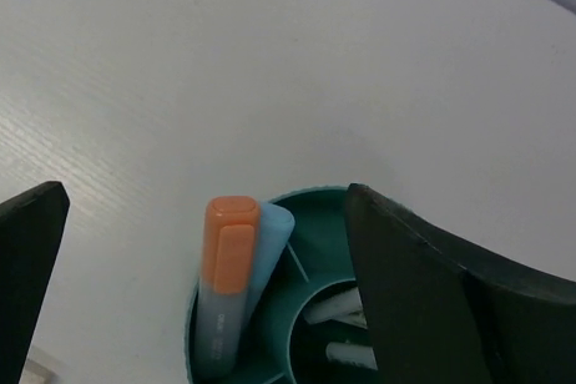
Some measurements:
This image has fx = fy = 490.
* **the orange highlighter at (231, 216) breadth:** 2.1 cm
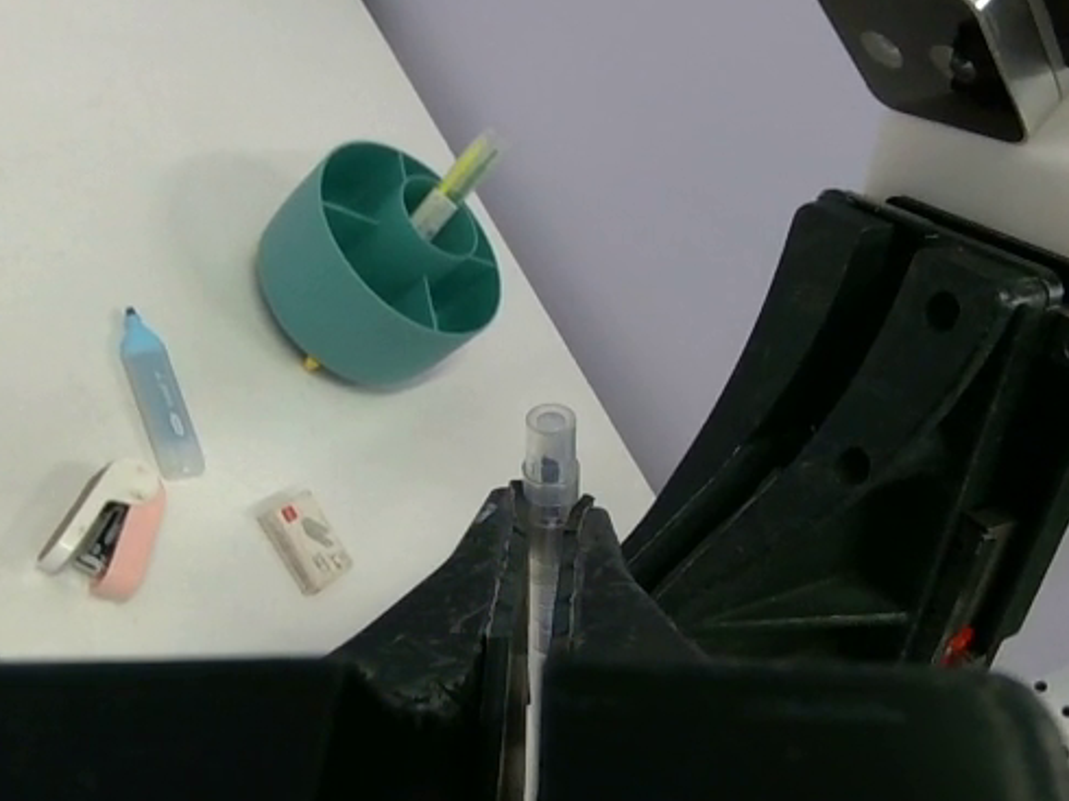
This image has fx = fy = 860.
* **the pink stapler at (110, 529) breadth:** 4.0 cm
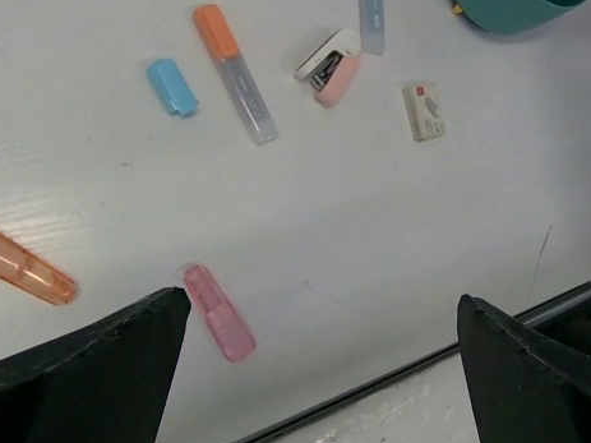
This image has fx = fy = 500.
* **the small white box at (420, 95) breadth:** 3.4 cm
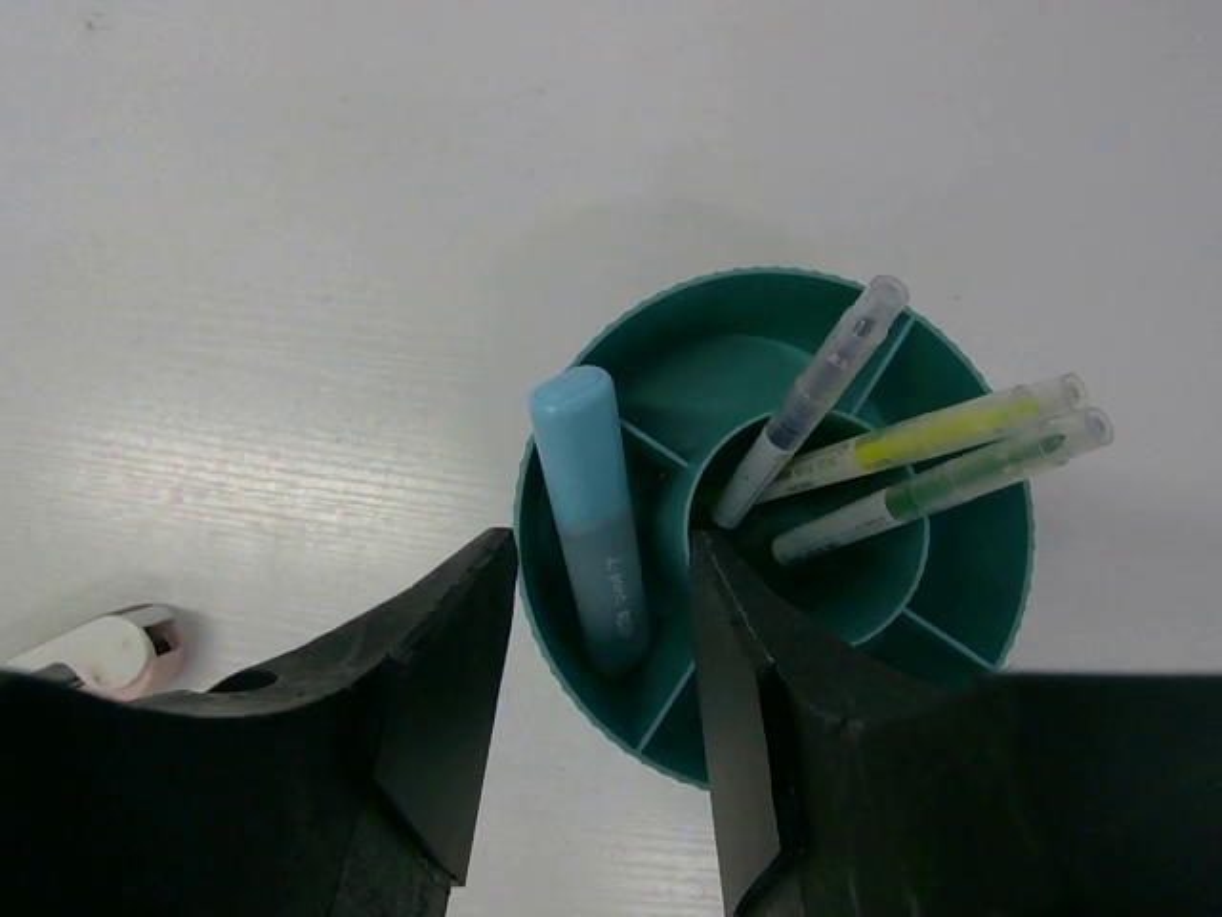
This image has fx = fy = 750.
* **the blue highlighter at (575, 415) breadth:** 2.0 cm
